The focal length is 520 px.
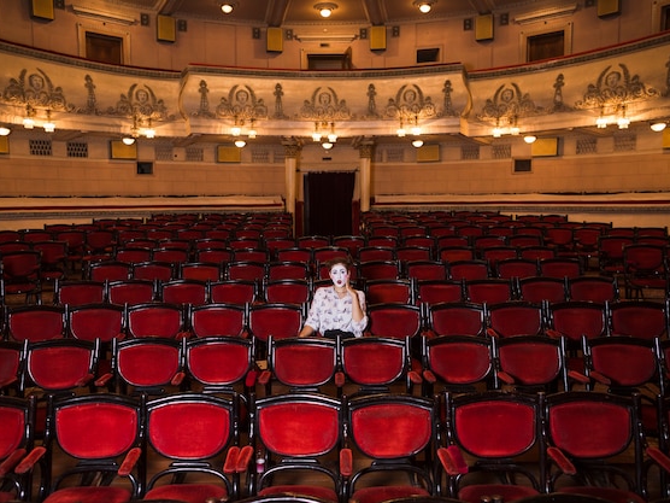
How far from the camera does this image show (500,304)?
487 cm

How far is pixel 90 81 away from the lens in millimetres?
14303

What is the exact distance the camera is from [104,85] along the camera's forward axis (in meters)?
14.5

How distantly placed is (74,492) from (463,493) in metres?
2.05

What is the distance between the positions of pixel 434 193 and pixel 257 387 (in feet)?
47.7

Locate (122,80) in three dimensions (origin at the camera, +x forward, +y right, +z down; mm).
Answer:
(14794, -6146, -4943)

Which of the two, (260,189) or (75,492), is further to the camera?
(260,189)

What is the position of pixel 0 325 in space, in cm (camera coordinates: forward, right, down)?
(599, -393, 86)

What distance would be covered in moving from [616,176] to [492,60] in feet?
20.0

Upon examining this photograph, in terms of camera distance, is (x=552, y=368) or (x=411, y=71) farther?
(x=411, y=71)

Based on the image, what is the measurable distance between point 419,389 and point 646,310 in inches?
85.9

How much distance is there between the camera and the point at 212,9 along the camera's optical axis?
17.9m

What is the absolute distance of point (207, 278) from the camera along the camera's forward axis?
266 inches

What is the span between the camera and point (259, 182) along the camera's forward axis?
18711 mm

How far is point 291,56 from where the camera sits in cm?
1927

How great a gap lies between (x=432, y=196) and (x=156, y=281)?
45.0 ft

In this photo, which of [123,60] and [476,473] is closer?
[476,473]

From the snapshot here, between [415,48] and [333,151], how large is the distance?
482 centimetres

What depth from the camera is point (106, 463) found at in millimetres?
2891

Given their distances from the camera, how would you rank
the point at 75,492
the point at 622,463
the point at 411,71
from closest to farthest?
the point at 75,492, the point at 622,463, the point at 411,71

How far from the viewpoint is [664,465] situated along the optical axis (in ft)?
8.53

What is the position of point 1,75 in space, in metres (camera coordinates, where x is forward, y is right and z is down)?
(12.52, -8.19, -4.32)

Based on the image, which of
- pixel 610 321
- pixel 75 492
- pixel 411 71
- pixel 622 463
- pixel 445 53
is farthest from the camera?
pixel 445 53
